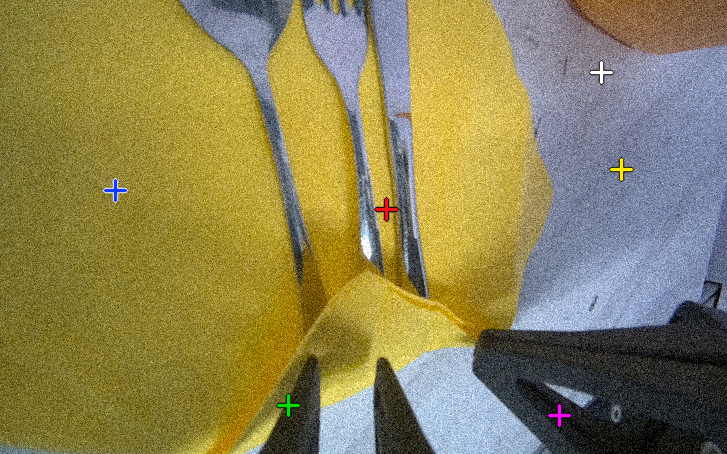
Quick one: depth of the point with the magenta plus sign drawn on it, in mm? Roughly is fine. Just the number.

113

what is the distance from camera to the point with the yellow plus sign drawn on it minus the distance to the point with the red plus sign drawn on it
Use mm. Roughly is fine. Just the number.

101

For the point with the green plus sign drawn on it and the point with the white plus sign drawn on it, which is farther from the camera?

point with the white plus sign drawn on it

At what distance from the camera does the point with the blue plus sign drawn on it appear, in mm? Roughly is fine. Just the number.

68

